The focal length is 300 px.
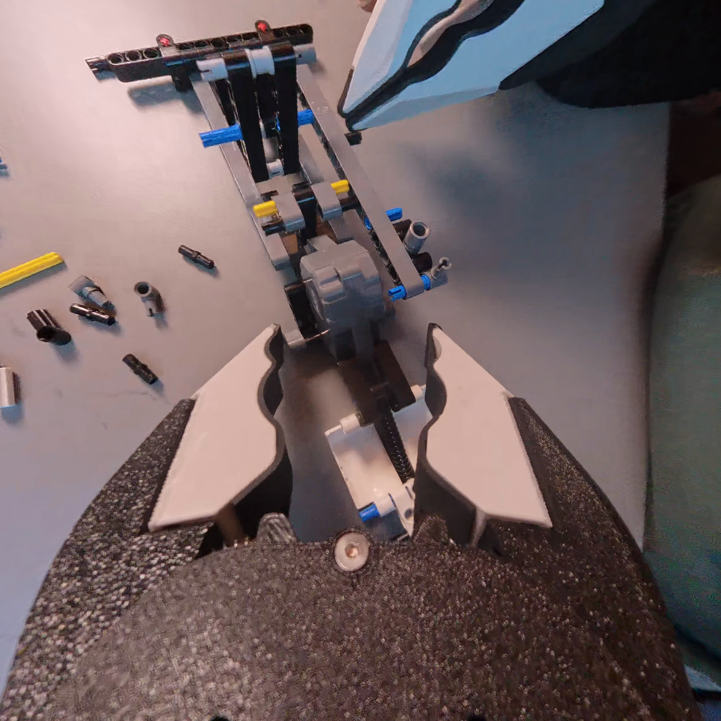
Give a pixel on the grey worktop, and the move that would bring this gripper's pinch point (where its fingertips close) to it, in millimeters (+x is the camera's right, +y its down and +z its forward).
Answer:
(527, 234), offset (105, -64, 37)

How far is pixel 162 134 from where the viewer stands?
155mm

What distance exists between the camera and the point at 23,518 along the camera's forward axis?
12.5 centimetres

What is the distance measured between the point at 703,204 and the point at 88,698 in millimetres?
331

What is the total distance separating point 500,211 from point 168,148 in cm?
18.9

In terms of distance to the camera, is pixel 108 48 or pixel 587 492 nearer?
pixel 587 492

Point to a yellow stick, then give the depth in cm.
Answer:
(29, 269), 13.3 cm

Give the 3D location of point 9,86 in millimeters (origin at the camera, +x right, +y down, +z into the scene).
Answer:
(-167, -130, 144)

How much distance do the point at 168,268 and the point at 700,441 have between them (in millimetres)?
281

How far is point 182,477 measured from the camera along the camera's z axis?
0.07 m

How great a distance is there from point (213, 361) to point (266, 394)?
0.215ft

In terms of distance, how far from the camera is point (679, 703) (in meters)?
0.04

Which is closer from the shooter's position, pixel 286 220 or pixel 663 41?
pixel 286 220

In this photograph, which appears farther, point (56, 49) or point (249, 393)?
point (56, 49)

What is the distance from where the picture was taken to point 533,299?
0.18m

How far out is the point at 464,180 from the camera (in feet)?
0.61

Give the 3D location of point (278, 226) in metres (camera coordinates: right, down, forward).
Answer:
(-0.031, -0.051, 0.114)

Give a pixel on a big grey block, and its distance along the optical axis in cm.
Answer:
(343, 289), 10.9 cm

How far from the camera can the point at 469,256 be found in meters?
0.18

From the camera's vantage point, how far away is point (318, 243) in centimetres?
12.4
